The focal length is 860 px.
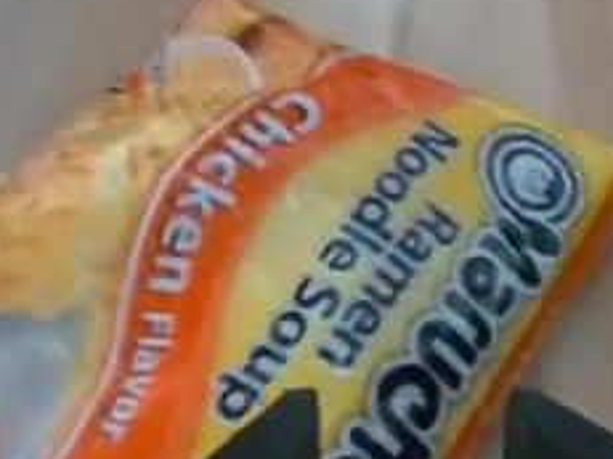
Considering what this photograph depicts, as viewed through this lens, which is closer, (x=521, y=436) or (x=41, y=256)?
(x=521, y=436)

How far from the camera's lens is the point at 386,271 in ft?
0.500

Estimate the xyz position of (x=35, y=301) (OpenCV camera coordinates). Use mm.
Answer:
(-48, 13, 153)

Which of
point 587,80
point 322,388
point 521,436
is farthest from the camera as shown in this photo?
point 587,80

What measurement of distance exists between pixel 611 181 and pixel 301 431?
4.34 inches

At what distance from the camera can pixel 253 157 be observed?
6.58 inches

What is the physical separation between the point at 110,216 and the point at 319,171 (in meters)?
0.040

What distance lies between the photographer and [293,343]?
0.472 feet

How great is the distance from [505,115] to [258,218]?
0.057m

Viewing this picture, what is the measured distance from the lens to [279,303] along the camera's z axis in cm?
14.8

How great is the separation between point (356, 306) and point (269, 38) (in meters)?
0.074

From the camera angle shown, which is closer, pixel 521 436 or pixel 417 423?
pixel 521 436

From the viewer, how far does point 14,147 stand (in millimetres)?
221

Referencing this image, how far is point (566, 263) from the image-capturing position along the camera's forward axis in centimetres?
16.6

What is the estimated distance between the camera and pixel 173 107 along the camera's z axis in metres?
0.180

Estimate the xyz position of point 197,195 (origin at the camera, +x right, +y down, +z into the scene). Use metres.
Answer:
(-0.020, -0.006, 0.162)

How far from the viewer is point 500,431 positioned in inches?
6.49

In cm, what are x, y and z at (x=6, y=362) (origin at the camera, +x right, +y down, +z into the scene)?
(-5.1, 2.3, 14.7)

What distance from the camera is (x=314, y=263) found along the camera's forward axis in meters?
0.153

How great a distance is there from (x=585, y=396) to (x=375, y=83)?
77 mm

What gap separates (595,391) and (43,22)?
0.184 metres

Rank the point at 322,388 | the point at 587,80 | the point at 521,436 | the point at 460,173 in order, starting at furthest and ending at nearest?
the point at 587,80
the point at 460,173
the point at 322,388
the point at 521,436

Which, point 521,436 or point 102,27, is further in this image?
point 102,27
